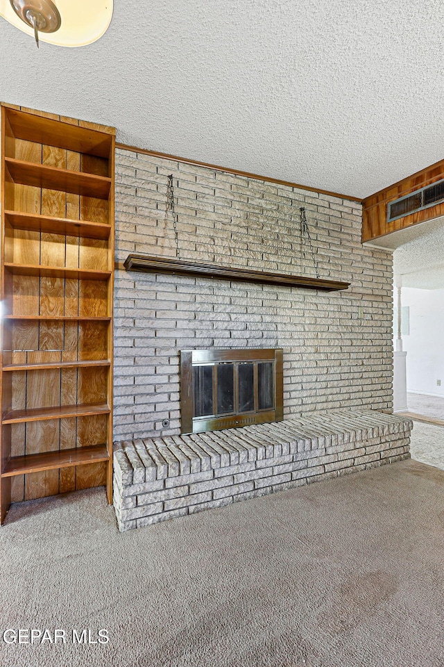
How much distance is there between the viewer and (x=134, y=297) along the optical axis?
8.80ft

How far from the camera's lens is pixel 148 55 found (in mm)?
1836

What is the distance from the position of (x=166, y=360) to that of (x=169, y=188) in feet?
4.65

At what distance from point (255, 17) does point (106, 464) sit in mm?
2835

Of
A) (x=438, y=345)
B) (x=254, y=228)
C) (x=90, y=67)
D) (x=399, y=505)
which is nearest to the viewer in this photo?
(x=90, y=67)

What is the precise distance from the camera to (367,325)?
3.87 metres

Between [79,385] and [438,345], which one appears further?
[438,345]

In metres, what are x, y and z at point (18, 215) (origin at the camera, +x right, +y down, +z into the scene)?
(-1.26, -0.73, 2.11)

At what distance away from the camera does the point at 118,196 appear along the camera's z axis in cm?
265

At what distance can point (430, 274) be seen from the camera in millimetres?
5914

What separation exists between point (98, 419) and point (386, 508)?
216cm

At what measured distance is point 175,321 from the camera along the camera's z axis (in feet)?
9.29

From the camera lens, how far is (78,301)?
257cm

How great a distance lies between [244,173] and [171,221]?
0.89 metres

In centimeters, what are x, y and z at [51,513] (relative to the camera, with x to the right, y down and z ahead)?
(-111, 118, 223)

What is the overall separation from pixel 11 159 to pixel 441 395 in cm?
798

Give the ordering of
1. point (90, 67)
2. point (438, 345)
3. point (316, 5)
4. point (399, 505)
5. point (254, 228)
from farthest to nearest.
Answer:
1. point (438, 345)
2. point (254, 228)
3. point (399, 505)
4. point (90, 67)
5. point (316, 5)

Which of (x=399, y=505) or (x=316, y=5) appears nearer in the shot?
(x=316, y=5)

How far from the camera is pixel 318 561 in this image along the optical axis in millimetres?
1782

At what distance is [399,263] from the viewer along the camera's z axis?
5266 millimetres

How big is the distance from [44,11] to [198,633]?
95.1 inches

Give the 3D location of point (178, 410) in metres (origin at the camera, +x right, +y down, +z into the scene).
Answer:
(-0.36, 0.63, 2.80)

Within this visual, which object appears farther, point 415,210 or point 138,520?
point 415,210
